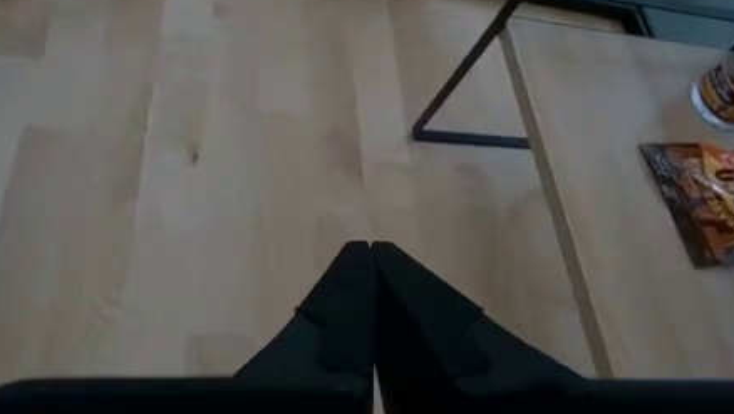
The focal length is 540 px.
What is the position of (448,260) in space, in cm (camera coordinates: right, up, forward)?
(6.2, -4.1, 44.0)

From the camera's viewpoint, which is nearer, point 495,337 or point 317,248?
point 495,337

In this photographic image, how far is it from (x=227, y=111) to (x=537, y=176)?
0.922ft

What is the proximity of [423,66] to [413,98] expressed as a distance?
1.69 inches

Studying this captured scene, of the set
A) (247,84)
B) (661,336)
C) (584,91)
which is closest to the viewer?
(661,336)

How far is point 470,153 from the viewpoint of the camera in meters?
0.49

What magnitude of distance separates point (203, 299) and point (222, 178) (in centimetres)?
9.3

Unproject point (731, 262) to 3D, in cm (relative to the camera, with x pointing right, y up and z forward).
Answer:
(19.8, -3.0, 31.8)

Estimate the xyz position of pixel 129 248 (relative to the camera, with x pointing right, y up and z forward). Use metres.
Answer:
(-0.162, -0.029, 0.361)

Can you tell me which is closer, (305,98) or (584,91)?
(584,91)

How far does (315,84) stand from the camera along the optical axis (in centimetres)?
47.3

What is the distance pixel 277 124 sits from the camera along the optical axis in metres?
0.44

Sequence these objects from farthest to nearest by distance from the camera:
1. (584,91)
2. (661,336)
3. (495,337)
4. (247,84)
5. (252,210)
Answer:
(247,84) → (252,210) → (584,91) → (661,336) → (495,337)

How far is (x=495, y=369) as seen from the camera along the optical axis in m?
0.06

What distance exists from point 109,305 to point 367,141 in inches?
9.35

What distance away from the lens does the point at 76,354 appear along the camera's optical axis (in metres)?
0.32

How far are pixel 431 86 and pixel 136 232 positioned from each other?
296 millimetres

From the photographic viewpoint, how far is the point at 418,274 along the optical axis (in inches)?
3.55

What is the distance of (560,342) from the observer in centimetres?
44.1

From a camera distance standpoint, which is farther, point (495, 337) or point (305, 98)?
point (305, 98)

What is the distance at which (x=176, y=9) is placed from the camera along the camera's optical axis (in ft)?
1.50

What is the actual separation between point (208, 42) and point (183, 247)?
188 millimetres

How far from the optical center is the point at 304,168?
43.3cm
